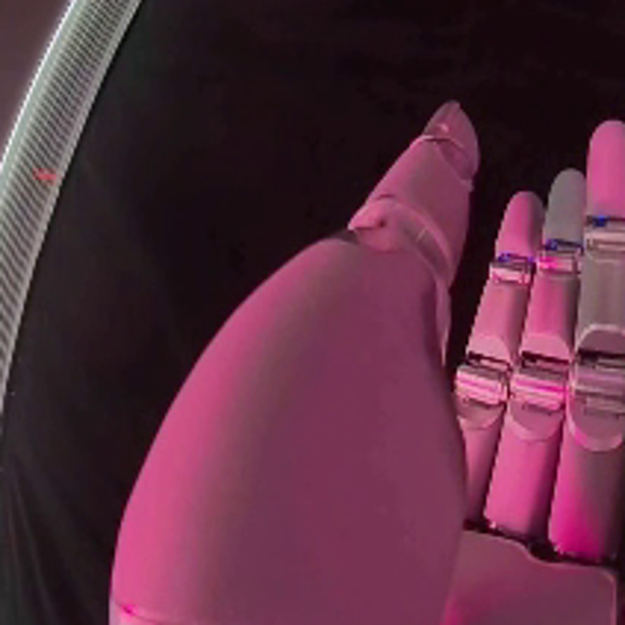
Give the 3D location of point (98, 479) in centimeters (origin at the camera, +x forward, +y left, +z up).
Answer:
(88.6, 52.3, -31.5)

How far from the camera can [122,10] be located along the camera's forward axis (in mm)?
1274

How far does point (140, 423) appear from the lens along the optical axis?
832mm

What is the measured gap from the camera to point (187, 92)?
3.152 ft

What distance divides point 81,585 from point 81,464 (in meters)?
0.252

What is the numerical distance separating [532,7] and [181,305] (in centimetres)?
82.2

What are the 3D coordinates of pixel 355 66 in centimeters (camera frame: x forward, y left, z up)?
(70.9, -7.0, 37.7)

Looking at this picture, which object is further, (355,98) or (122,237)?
(122,237)

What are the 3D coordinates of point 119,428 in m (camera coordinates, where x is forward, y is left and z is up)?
(0.866, 0.445, -0.209)

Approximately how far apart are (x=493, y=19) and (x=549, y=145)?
24.3 centimetres

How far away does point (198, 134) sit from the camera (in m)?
0.896

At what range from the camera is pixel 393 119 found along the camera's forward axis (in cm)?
64.6

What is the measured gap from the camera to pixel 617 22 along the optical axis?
1.613 ft

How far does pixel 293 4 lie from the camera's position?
0.837 m

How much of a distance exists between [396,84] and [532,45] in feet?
0.812

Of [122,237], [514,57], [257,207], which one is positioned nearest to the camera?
[514,57]

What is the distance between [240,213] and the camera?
0.779m

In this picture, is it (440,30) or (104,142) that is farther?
(104,142)

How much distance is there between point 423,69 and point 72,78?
1208 mm

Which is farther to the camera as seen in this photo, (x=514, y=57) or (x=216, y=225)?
(x=216, y=225)

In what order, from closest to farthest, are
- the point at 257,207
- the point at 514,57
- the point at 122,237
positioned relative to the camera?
the point at 514,57 → the point at 257,207 → the point at 122,237

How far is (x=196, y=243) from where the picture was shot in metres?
0.829

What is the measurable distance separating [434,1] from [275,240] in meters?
0.479
